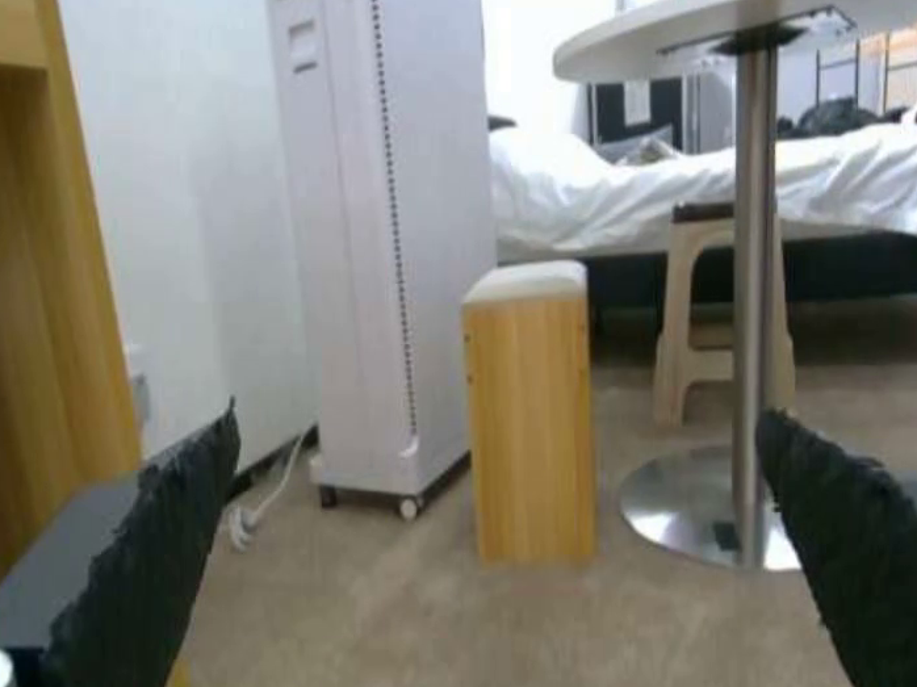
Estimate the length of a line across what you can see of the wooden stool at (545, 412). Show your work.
Real span ≈ 22.7 cm
Edge pixels: (469, 417), (592, 410)
Span in pixels = √((592 − 469)² + (417 − 410)²) = 123 px
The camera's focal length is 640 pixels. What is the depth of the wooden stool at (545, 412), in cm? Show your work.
Depth = focal length × real span ÷ span in pixels = 640 × 22.7 ÷ 123 = 118.1 cm
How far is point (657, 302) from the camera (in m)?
2.284
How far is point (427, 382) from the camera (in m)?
1.463
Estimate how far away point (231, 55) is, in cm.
169.2
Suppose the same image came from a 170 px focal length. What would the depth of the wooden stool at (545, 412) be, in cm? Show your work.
Depth = focal length × real span ÷ span in pixels = 170 × 22.7 ÷ 123 = 31.4 cm
